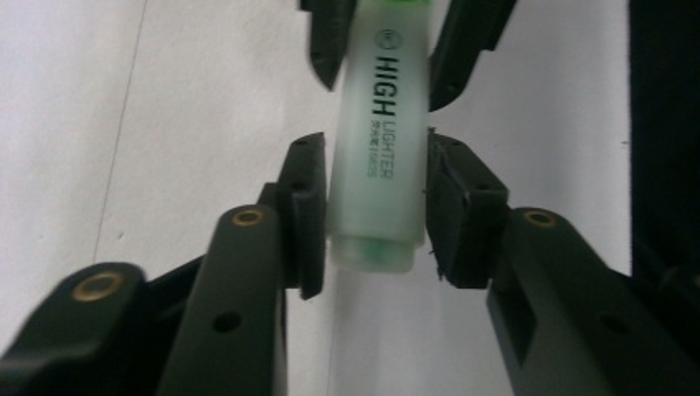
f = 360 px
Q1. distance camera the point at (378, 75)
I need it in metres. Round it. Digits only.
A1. 0.09

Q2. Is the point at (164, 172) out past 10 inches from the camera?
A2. no

